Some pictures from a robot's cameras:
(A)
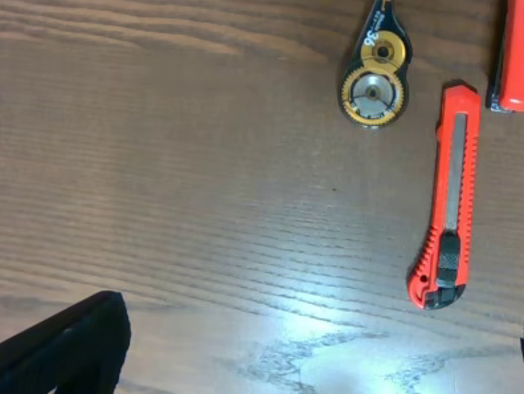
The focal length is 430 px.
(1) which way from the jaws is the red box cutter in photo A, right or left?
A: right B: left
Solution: A
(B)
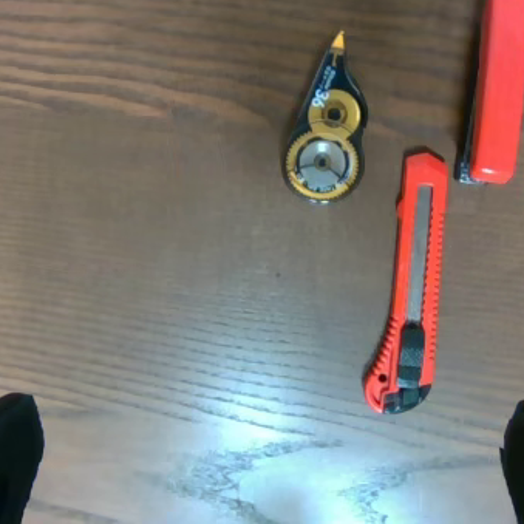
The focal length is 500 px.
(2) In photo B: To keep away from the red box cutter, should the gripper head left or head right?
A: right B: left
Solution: B
